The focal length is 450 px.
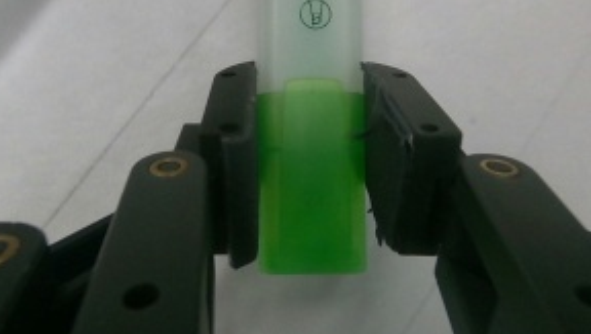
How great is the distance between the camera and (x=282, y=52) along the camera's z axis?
91mm

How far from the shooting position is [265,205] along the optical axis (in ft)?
0.298

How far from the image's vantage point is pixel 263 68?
0.095 meters

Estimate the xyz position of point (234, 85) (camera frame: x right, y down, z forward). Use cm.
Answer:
(-1.3, -1.8, 9.5)

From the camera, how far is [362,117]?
9.3 cm

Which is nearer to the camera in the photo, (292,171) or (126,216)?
(126,216)

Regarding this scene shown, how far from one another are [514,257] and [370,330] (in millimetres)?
67

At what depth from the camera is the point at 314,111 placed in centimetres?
8.9

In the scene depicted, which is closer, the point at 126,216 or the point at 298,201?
the point at 126,216

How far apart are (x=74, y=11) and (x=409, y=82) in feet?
0.318

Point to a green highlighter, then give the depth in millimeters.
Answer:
(310, 52), 91 millimeters

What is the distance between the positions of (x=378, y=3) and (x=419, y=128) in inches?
2.55

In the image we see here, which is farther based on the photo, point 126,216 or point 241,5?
point 241,5

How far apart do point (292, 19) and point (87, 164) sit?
0.070 metres

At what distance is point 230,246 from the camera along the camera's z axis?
84 mm

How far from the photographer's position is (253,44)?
0.126 meters

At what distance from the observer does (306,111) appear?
3.50 inches

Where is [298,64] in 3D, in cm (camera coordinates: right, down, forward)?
(0.1, -2.1, 9.1)
